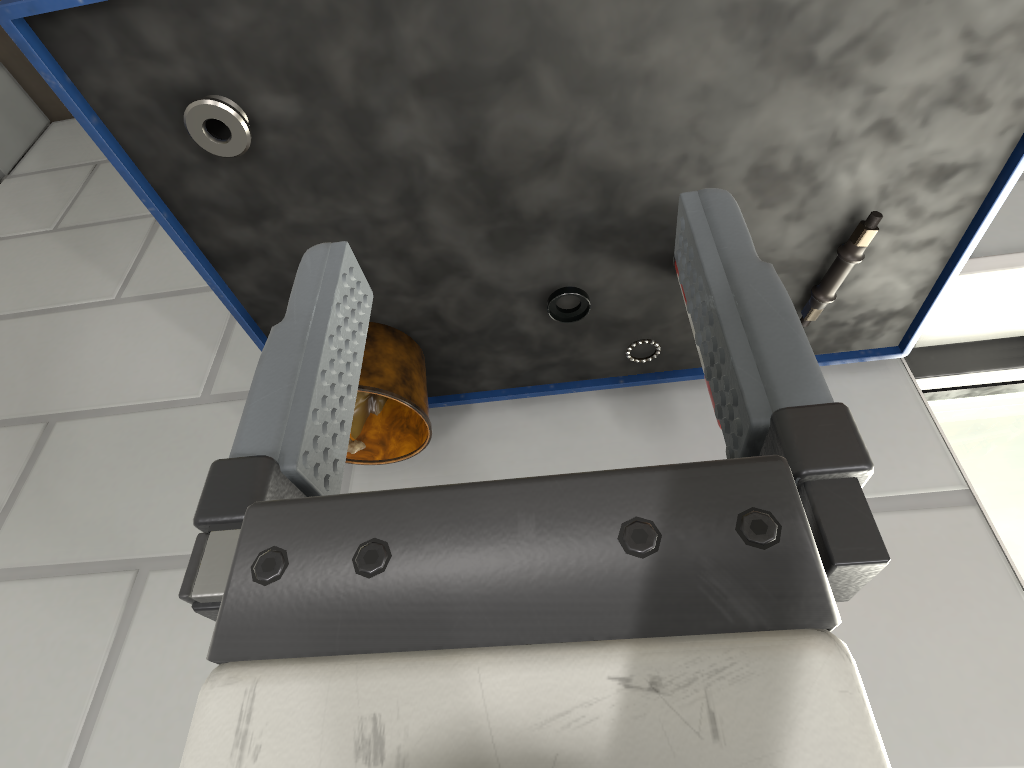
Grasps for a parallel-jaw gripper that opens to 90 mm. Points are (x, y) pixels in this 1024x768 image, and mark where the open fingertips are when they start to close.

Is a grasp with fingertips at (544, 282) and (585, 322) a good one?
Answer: Yes

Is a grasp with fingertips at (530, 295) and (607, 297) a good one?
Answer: Yes

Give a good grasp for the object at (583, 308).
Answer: [[557, 331], [583, 269]]

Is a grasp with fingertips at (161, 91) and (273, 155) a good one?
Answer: Yes

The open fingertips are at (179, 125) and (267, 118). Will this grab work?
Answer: Yes

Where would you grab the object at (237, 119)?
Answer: [[173, 90], [267, 148]]

